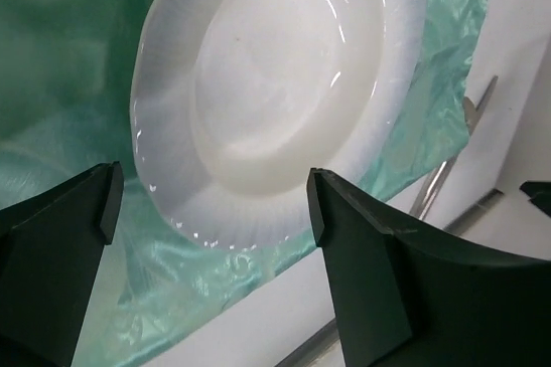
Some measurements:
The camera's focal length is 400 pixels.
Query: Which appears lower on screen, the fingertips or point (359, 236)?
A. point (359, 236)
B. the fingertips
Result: A.
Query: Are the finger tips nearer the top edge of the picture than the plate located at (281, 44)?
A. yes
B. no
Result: B.
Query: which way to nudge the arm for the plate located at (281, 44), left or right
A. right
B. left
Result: A.
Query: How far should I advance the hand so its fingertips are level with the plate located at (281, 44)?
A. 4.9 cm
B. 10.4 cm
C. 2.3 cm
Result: B.
